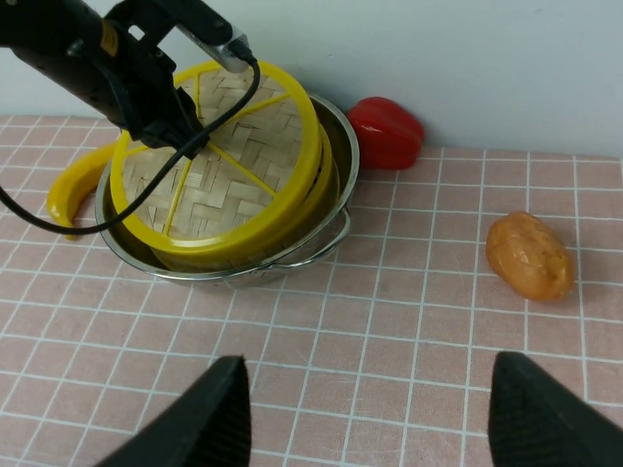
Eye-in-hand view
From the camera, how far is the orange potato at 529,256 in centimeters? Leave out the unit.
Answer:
50.9
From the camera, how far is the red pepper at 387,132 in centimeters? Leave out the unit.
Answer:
64.1
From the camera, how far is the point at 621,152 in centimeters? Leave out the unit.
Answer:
63.5
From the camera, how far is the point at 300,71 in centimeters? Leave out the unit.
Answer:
67.4
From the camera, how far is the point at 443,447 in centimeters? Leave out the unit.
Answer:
48.0
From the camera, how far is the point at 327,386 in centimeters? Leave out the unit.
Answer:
53.5
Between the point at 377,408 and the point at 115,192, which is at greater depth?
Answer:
point at 115,192
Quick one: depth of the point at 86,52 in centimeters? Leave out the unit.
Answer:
41.4
